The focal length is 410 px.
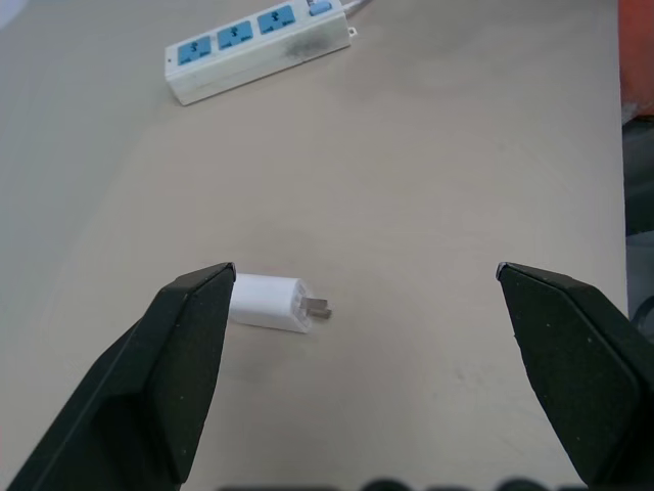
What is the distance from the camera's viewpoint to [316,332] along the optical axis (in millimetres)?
230

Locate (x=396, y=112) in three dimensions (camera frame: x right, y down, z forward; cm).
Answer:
(5.2, -10.1, 30.0)

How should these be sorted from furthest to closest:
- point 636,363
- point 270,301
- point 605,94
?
point 605,94 → point 270,301 → point 636,363

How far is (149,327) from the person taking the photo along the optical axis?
0.220 ft

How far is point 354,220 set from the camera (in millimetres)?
262

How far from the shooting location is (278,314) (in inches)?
8.15

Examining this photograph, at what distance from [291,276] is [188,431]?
0.593 ft

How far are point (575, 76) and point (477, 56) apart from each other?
71mm

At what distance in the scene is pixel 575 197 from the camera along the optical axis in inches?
9.27

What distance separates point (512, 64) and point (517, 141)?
0.08 metres

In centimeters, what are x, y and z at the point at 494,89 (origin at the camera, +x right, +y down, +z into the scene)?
(12.1, -11.5, 28.9)

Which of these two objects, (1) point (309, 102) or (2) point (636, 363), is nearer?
(2) point (636, 363)

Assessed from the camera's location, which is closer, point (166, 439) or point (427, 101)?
point (166, 439)

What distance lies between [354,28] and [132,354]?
370 mm

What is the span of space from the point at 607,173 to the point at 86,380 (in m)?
0.28

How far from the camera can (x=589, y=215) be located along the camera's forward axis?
0.749 feet

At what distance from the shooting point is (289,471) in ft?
0.62

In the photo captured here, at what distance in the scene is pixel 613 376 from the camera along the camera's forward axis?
6.2 cm

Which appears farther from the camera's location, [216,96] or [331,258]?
[216,96]

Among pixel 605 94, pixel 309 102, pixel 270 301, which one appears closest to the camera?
pixel 270 301

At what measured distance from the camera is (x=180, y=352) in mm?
68

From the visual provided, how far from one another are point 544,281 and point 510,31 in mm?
309

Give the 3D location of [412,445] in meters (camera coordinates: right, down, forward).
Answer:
(0.040, 0.093, 0.189)
